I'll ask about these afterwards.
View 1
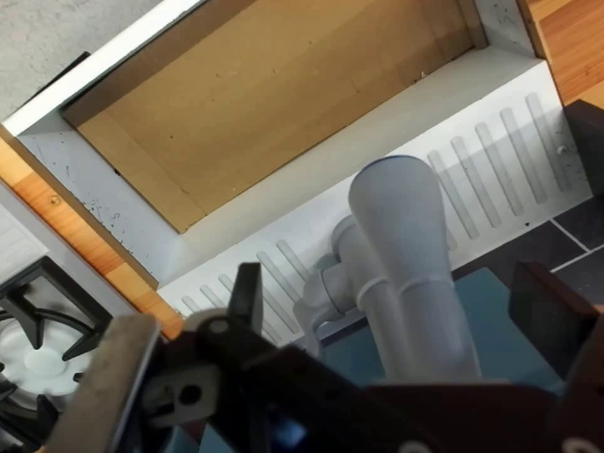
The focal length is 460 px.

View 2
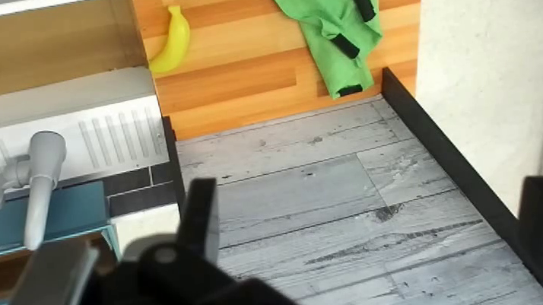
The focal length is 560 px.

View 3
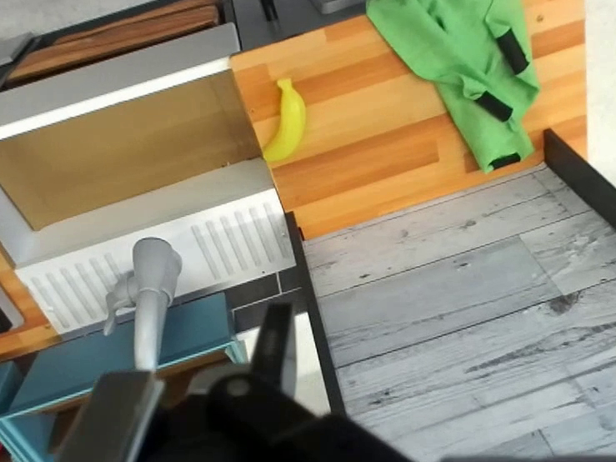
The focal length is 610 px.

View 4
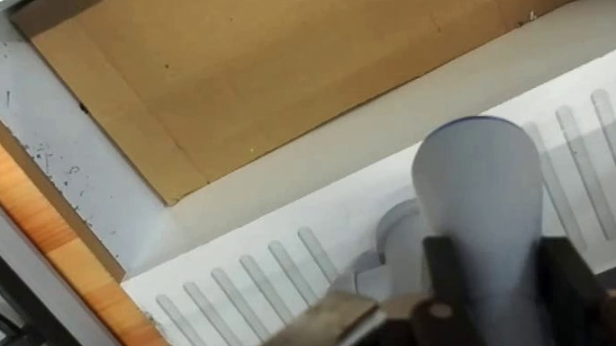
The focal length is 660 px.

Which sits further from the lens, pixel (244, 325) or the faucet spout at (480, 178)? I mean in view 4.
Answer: pixel (244, 325)
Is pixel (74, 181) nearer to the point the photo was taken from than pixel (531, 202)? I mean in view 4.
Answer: No.
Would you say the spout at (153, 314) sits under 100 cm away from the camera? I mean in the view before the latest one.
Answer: Yes.
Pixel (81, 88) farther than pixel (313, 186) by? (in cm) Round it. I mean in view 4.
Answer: I'd say 8 cm.
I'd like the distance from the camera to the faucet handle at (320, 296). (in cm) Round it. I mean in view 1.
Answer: That's 32 cm.
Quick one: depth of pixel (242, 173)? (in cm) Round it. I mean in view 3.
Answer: Depth: 80 cm.
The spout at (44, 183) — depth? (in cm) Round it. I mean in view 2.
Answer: It's about 67 cm away.
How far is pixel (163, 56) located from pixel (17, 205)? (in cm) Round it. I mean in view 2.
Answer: roughly 28 cm
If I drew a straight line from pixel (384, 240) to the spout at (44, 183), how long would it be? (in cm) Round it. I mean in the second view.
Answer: Around 40 cm, point to point.
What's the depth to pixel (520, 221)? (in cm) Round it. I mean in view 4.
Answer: Pixel (520, 221) sits about 16 cm away.
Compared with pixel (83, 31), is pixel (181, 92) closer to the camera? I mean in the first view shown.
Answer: Yes.
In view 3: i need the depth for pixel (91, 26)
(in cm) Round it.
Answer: It's 108 cm away.
